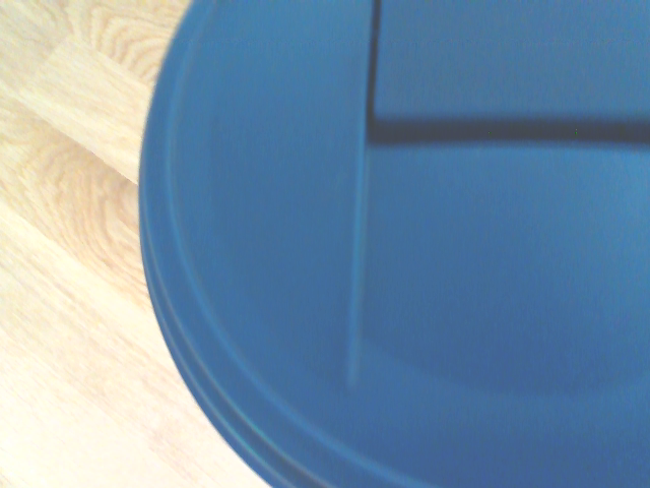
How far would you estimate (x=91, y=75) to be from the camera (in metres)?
0.361

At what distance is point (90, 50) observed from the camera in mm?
366

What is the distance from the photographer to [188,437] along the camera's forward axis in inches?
12.19

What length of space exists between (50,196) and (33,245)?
0.029m

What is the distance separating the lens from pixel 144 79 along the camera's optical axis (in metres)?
0.358

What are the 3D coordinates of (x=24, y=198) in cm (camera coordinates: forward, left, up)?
(34.7, 16.7, 2.6)

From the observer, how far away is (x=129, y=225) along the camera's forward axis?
1.103 feet

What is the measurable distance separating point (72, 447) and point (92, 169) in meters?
0.149

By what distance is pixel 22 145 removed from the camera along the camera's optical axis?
1.164 ft

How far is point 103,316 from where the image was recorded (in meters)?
0.327

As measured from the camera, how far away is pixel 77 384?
32.2 centimetres

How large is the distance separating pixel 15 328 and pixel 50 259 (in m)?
0.040

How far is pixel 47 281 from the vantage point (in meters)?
0.335

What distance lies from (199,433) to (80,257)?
0.115 metres

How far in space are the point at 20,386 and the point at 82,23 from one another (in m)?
0.211

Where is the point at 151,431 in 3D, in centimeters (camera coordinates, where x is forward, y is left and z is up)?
(31.2, 8.7, -9.4)

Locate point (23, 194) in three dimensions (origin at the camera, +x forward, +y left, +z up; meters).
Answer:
(0.348, 0.168, 0.028)

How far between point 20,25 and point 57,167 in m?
0.097
